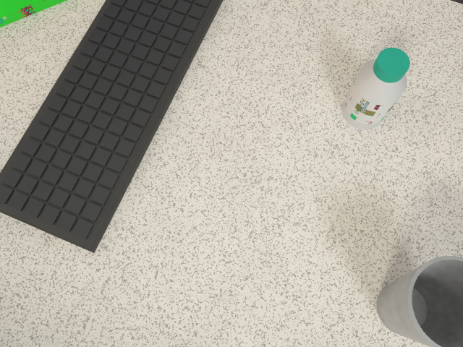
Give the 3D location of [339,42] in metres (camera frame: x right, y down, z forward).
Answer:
(0.131, -0.159, 0.529)

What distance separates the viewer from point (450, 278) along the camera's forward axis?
1.224 ft

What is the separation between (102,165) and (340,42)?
0.315m

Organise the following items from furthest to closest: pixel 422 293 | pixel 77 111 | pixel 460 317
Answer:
pixel 77 111 > pixel 422 293 > pixel 460 317

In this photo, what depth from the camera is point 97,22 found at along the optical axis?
1.718 feet

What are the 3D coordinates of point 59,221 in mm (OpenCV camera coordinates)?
(-175, 49, 444)

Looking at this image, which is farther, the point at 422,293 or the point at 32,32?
the point at 32,32

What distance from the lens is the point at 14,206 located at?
45.0cm

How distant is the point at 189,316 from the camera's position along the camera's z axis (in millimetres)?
431

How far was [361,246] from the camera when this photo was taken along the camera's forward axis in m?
0.452

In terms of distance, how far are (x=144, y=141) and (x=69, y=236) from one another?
124 mm

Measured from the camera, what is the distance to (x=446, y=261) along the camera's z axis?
1.121 ft

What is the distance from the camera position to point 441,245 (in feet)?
1.481

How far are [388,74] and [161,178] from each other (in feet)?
0.827

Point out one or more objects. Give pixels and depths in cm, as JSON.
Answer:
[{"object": "bottle", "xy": [376, 89], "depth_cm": 42.0}, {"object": "cup", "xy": [428, 303], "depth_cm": 42.5}]

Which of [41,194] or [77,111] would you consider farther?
[77,111]

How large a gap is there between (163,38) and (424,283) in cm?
38.4

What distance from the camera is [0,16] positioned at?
0.527 metres
